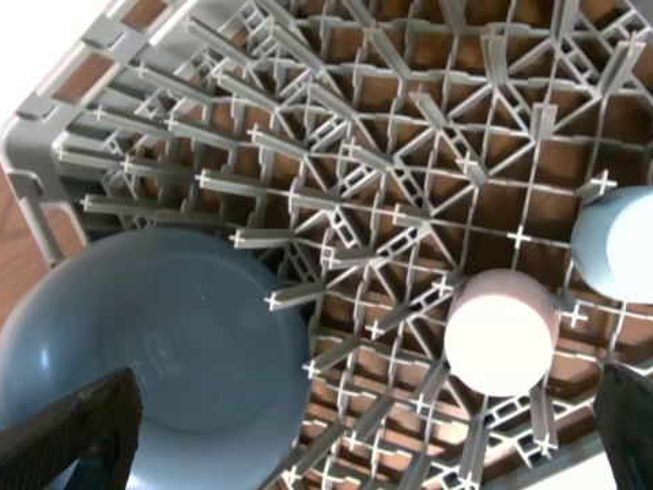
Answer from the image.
> Would the blue plate at pixel x=150, y=305 remain out ahead of the end effector after it moves 9 centimetres forward? (yes/no)
yes
> In the left-right direction, how far is the blue plate at pixel x=150, y=305 from the fingers (centimeters)?
left: 13.5
